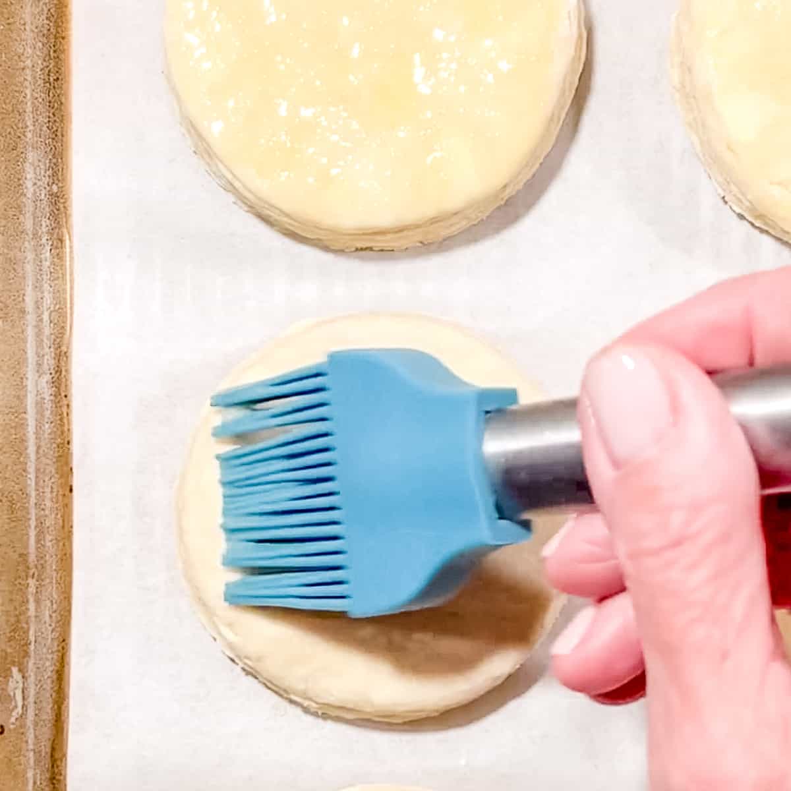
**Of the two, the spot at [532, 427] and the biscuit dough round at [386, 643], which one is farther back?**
The biscuit dough round at [386, 643].

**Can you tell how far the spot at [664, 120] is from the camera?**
32.1 cm.

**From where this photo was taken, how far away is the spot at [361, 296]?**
31.6 cm.

